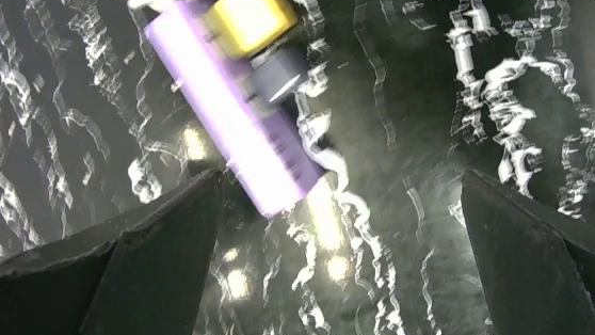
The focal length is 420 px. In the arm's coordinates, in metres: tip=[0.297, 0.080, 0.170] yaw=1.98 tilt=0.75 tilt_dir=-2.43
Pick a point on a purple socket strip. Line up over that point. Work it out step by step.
Purple socket strip: at (252, 131)
Spot straight below the gripper: (403, 116)
Error right in the picture ≈ -0.093 m
Error up in the picture ≈ -0.006 m
Picture right, in the arm's axes = (cos(yaw), sin(yaw)) = (cos(1.98), sin(1.98)) = (-0.398, 0.917)
Picture up, in the arm's axes = (-sin(yaw), cos(yaw)) = (-0.917, -0.398)
Move = error right × picture right + error up × picture up = -0.093 × (-0.398, 0.917) + (-0.006) × (-0.917, -0.398) = (0.043, -0.083) m
Goal = tip + move = (0.297, 0.080) + (0.043, -0.083) = (0.340, -0.003) m
Distance to move = √(0.043² + (-0.083)²) = 0.093 m
Already lined up (within 0.02 m)? 0.093 ≥ 0.02, so no
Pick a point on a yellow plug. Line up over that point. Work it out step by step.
Yellow plug: at (254, 13)
Spot straight below the gripper: (403, 116)
Error right in the picture ≈ -0.096 m
Error up in the picture ≈ 0.072 m
Picture right, in the arm's axes = (cos(yaw), sin(yaw)) = (cos(1.98), sin(1.98)) = (-0.398, 0.917)
Picture up, in the arm's axes = (-sin(yaw), cos(yaw)) = (-0.917, -0.398)
Move = error right × picture right + error up × picture up = -0.096 × (-0.398, 0.917) + 0.072 × (-0.917, -0.398) = (-0.028, -0.117) m
Goal = tip + move = (0.297, 0.080) + (-0.028, -0.117) = (0.269, -0.037) m
Distance to move = √((-0.028)² + (-0.117)²) = 0.120 m
Already lined up (within 0.02 m)? 0.120 ≥ 0.02, so no
